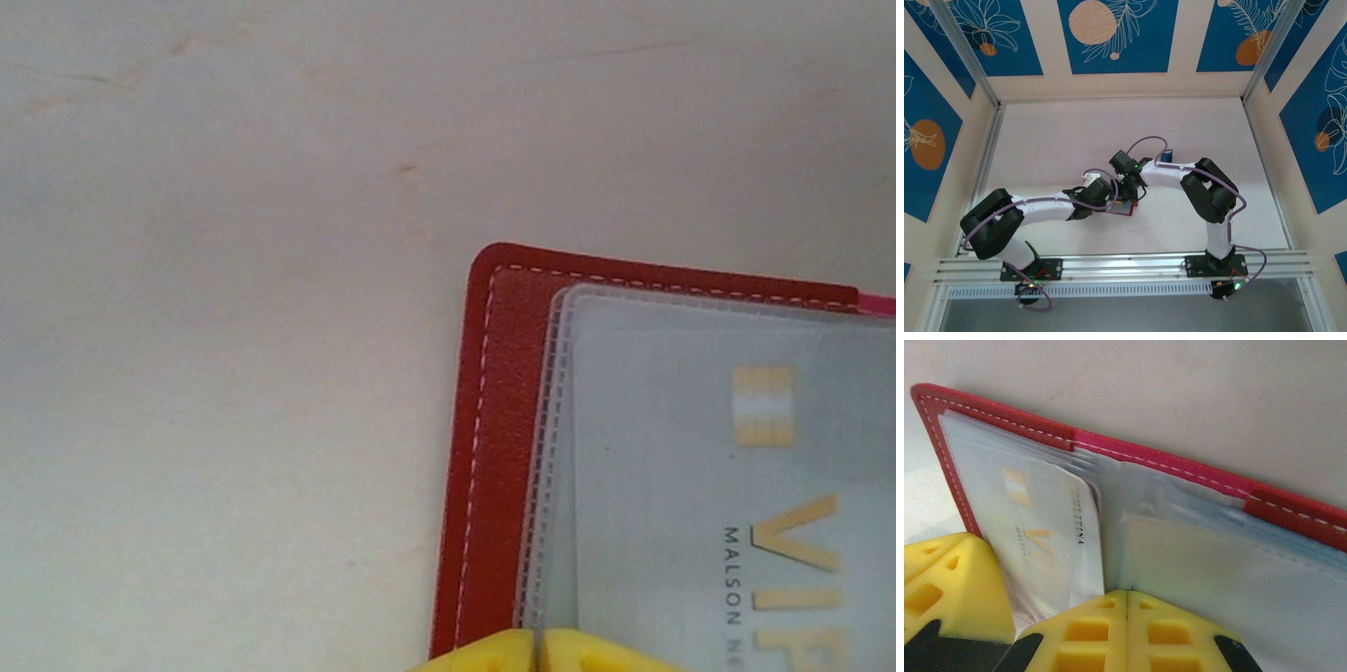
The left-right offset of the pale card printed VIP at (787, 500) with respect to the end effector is 0.034 m right.
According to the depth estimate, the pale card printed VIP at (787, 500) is 0.093 m from the camera.
